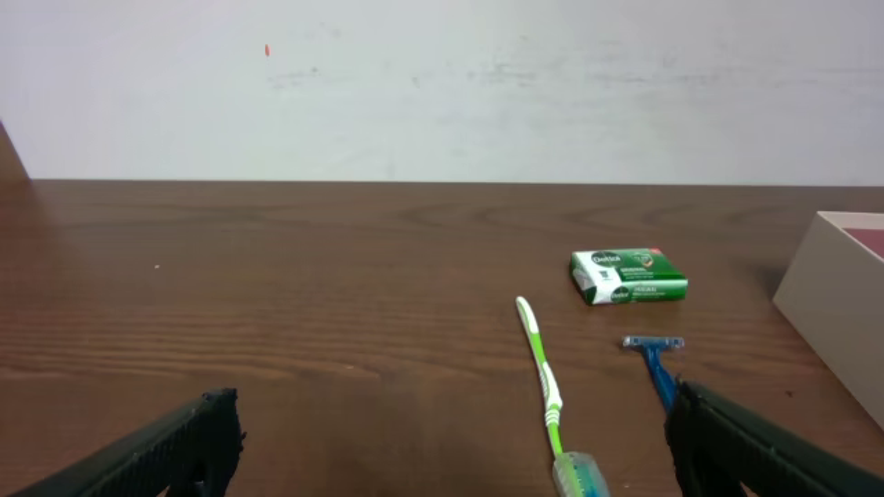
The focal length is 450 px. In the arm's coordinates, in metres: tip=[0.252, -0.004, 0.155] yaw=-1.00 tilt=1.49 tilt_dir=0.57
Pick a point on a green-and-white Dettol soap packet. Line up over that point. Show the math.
Green-and-white Dettol soap packet: pixel (625, 275)
Where the gripper would land: below the image
Gap right in the image ≈ 0.159 m
Gap up in the image ≈ 0.255 m
Image right, in the arm's axes = (cos(yaw), sin(yaw)) = (cos(-1.00), sin(-1.00)) = (0.540, -0.841)
Image up, in the arm's axes = (-sin(yaw), cos(yaw)) = (0.841, 0.540)
Move = gap right * image right + gap up * image up = 0.159 * (0.540, -0.841) + 0.255 * (0.841, 0.540) = (0.300, 0.004) m
Goal = tip + move = (0.252, -0.004) + (0.300, 0.004) = (0.552, 0.000) m
Length of the move = sqrt(0.300^2 + 0.004^2) = 0.300 m
Lined up before moving (within 0.02 m)? 0.300 >= 0.02, so no
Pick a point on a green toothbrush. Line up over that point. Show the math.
Green toothbrush: pixel (582, 475)
Where the gripper would land: below the image
Gap right in the image ≈ 0.082 m
Gap up in the image ≈ 0.083 m
Image right, in the arm's axes = (cos(yaw), sin(yaw)) = (cos(-1.00), sin(-1.00)) = (0.540, -0.841)
Image up, in the arm's axes = (-sin(yaw), cos(yaw)) = (0.841, 0.540)
Move = gap right * image right + gap up * image up = 0.082 * (0.540, -0.841) + 0.083 * (0.841, 0.540) = (0.114, -0.024) m
Goal = tip + move = (0.252, -0.004) + (0.114, -0.024) = (0.366, -0.028) m
Length of the move = sqrt(0.114^2 + (-0.024)^2) = 0.116 m
Lined up before moving (within 0.02 m)? 0.116 >= 0.02, so no
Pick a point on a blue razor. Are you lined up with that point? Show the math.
Blue razor: pixel (649, 345)
Where the gripper would land: below the image
Gap right in the image ≈ 0.161 m
Gap up in the image ≈ 0.190 m
Image right, in the arm's axes = (cos(yaw), sin(yaw)) = (cos(-1.00), sin(-1.00)) = (0.540, -0.841)
Image up, in the arm's axes = (-sin(yaw), cos(yaw)) = (0.841, 0.540)
Move = gap right * image right + gap up * image up = 0.161 * (0.540, -0.841) + 0.190 * (0.841, 0.540) = (0.247, -0.033) m
Goal = tip + move = (0.252, -0.004) + (0.247, -0.033) = (0.499, -0.037) m
Length of the move = sqrt(0.247^2 + (-0.033)^2) = 0.249 m
Lined up (within 0.02 m)? 0.249 >= 0.02, so no
